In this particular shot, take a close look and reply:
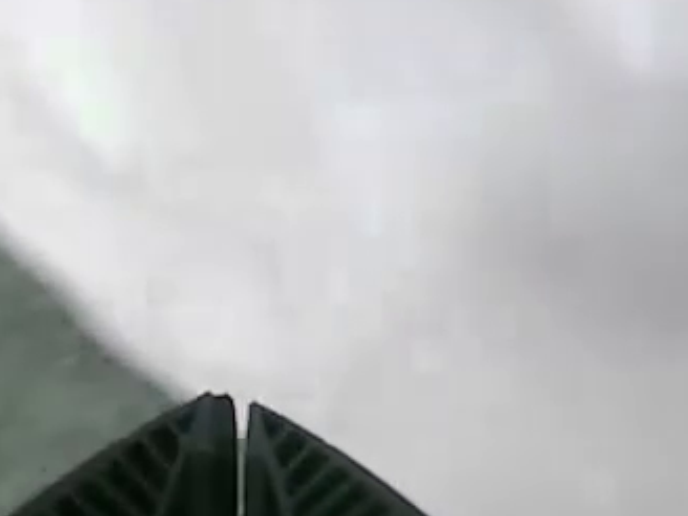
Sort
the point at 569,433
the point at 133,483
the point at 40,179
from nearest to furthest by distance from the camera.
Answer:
the point at 133,483
the point at 40,179
the point at 569,433

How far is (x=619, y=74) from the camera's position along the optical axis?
0.611 ft

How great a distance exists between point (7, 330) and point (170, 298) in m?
0.036

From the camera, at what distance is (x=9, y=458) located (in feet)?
0.689

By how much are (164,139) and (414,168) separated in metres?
0.050

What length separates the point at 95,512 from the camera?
10.3 cm

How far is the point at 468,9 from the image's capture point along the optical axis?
0.179m

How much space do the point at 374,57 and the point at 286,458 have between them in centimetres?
8.8

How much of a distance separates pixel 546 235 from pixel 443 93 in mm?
38

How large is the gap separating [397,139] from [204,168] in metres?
0.039

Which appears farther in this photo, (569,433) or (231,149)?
(569,433)

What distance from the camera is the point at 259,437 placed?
0.123m

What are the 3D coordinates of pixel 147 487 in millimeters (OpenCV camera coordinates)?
(-23, 27, 109)

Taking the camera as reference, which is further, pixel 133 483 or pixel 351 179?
pixel 351 179

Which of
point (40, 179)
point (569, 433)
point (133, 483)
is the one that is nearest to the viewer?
point (133, 483)

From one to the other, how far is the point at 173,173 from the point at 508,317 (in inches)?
3.04

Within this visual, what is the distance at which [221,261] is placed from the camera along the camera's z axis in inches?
7.65

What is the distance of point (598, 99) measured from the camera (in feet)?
0.616

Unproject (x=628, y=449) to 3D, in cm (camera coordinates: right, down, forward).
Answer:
(6.5, 4.4, 21.9)

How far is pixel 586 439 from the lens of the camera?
0.217 meters

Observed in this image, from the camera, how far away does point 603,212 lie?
0.646 feet

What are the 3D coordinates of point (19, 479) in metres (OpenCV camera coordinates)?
(-0.074, 0.050, 0.212)
